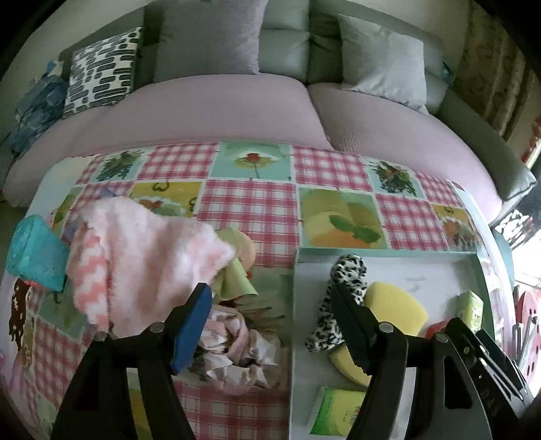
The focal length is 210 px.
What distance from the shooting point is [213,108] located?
1.306ft

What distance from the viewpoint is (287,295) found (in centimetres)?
18.6

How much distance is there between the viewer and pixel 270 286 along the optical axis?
0.619 feet

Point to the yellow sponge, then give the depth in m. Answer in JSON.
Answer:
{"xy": [395, 311], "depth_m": 0.140}

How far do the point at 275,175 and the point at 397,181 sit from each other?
0.200 metres

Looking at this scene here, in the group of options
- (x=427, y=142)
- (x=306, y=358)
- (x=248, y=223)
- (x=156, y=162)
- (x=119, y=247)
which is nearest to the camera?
(x=119, y=247)

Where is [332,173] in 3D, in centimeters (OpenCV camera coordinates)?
(9.0, -8.1, 27.5)

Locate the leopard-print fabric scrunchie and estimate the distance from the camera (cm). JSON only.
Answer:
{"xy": [349, 273], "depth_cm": 15.6}

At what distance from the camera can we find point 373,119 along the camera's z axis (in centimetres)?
40.2

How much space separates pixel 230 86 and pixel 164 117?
22.9 centimetres

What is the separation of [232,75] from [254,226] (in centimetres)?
62.7

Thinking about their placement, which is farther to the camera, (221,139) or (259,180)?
(221,139)

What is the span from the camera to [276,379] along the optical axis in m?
0.140

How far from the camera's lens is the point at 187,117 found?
1.232 feet

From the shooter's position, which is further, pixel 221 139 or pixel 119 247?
pixel 221 139

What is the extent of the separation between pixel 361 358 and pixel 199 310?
76 millimetres

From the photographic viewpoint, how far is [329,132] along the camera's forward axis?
0.369m

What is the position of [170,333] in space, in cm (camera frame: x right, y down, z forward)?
(-3.9, 4.1, 6.9)

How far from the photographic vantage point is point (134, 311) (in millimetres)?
109
